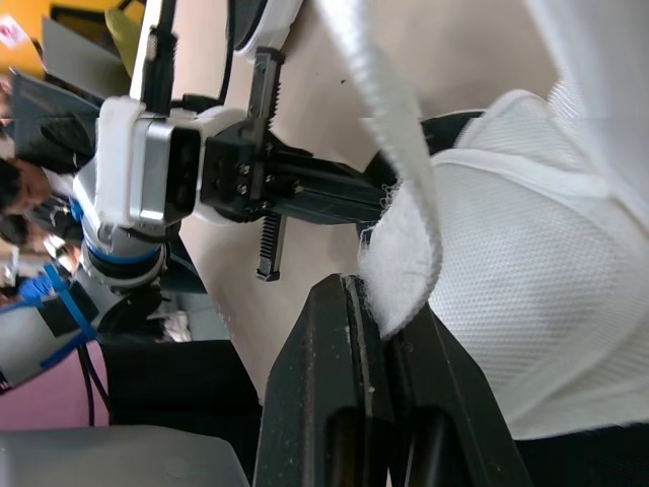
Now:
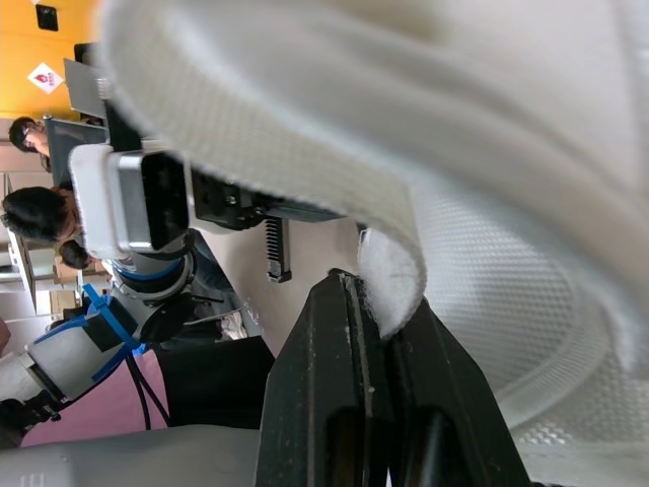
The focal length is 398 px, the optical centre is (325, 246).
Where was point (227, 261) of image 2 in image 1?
[203, 257]
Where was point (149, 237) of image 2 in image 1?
[163, 209]
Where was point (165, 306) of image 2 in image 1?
[132, 296]
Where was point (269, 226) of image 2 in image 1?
[266, 224]
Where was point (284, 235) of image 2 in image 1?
[280, 235]
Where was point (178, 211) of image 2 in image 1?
[190, 191]
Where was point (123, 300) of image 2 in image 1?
[86, 284]
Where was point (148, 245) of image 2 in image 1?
[160, 217]
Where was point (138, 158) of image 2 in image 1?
[167, 129]
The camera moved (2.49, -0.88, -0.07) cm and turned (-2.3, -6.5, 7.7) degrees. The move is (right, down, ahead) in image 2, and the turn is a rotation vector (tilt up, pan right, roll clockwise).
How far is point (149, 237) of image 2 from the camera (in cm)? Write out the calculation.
In image 1: (163, 209)
Lens distortion: small
Without the rotation = (163, 209) rotated by (2.3, 6.5, -7.7) degrees = (209, 213)
Shift in x = 209 − 149 = 60 px
Pixels from centre = 209 − 325 = -116 px
Depth = (focal length × move right − pixels from centre × move ahead) ÷ shift = (398 × 2.49 − (-116) × (-0.07)) ÷ 60 = (991.02 − 8.12) ÷ 60 = 982.9 ÷ 60 = 16.4 cm
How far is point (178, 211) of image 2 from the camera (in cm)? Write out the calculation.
In image 1: (190, 191)
Lens distortion: small
Without the rotation = (190, 191) rotated by (2.3, 6.5, -7.7) degrees = (231, 192)
Shift in x = 231 − 178 = 53 px
Pixels from centre = 231 − 325 = -94 px
Depth = (focal length × move right − pixels from centre × move ahead) ÷ shift = (398 × 2.49 − (-94) × (-0.07)) ÷ 53 = (991.02 − 6.58) ÷ 53 = 984.44 ÷ 53 = 18.6 cm
